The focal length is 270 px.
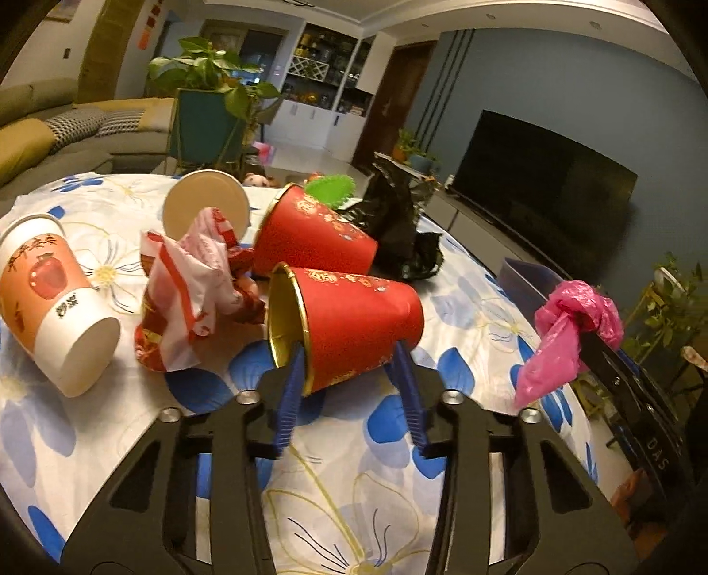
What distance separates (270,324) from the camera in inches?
6.37

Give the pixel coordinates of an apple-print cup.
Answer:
(53, 301)

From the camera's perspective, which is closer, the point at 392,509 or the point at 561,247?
the point at 392,509

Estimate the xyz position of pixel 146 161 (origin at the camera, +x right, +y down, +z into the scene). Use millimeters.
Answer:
(-1025, -611, 957)

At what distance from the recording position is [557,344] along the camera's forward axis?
0.110 meters

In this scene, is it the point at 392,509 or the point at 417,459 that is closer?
the point at 392,509

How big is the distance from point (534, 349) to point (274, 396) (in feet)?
0.871

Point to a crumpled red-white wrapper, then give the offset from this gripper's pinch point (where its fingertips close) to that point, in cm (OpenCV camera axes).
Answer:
(195, 283), offset (-6.6, -3.5, -2.9)

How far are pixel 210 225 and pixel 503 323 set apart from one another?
0.265m

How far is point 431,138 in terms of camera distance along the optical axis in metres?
2.567

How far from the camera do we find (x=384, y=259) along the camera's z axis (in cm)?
23.1

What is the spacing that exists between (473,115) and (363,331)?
2755 millimetres

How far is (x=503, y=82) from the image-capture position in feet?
5.352

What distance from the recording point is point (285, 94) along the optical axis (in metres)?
3.660

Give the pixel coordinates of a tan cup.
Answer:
[204,204]

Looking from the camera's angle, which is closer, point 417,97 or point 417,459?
point 417,459

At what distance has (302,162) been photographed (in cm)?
314.2

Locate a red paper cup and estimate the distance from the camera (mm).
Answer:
(354, 323), 135 mm

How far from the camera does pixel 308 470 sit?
10.6 cm

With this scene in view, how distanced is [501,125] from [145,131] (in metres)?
2.547

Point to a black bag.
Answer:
(394,221)

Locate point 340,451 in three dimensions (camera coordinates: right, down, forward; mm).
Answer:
(-6, 87, 121)
